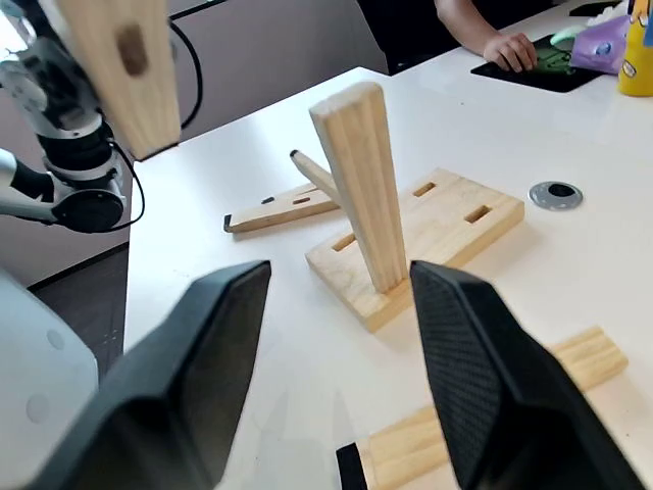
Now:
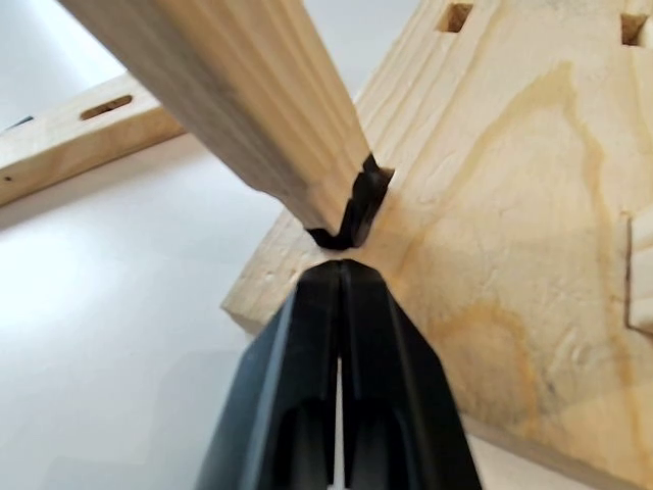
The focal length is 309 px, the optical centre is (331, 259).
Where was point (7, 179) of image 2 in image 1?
[268, 220]
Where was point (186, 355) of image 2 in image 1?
[313, 279]
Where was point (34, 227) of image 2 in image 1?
[272, 237]
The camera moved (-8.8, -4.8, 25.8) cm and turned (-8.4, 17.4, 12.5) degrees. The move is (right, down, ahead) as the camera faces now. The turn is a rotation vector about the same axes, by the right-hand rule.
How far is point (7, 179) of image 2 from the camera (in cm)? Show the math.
In image 1: (268, 220)
Lens distortion: small
With the camera's turn undone = (268, 220) rotated by (8.4, -17.4, -12.5) degrees = (143, 193)
Disparity in x = 143 - 7 = 136 px
Pixels from centre = 143 - 331 = -188 px
Depth = (focal length × move right - pixels from centre × move ahead) / disparity = (309 × (-8.8) - (-188) × 25.8) / 136 = (-2719.2 - (-4850.4)) / 136 = 2131.2 / 136 = 15.7 cm
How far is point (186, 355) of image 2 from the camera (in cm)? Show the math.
In image 1: (313, 279)
Lens distortion: small
With the camera's turn undone = (313, 279) rotated by (8.4, -17.4, -12.5) degrees = (215, 248)
Disparity in y = 248 - 355 = -107 px
Pixels from centre = 248 - 259 = -11 px
Depth = (focal length × move down - pixels from centre × move ahead) / disparity = (309 × (-4.8) - (-11) × 25.8) / (-107) = (-1483.2 - (-283.8)) / (-107) = -1199.4 / (-107) = 11.2 cm
